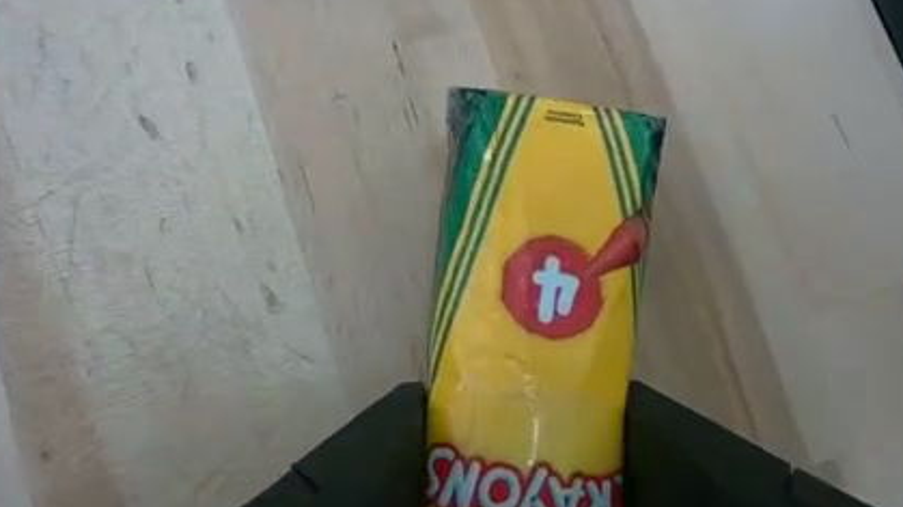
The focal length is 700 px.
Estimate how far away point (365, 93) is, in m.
0.125
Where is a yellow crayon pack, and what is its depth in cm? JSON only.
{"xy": [554, 158], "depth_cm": 10.5}
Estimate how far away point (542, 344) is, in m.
0.097
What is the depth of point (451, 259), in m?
0.103
